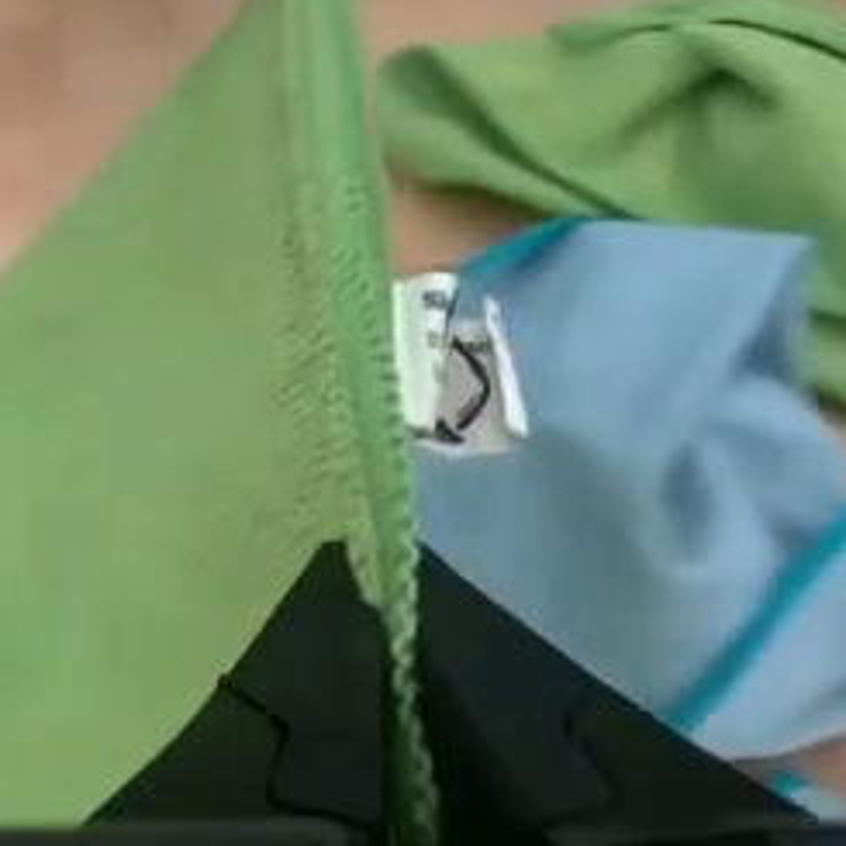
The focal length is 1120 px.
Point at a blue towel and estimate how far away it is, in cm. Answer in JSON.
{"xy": [675, 533], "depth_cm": 26.3}
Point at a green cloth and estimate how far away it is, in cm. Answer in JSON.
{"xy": [730, 108], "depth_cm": 37.0}
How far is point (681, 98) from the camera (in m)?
0.38
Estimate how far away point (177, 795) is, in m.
0.06
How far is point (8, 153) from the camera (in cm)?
38.8
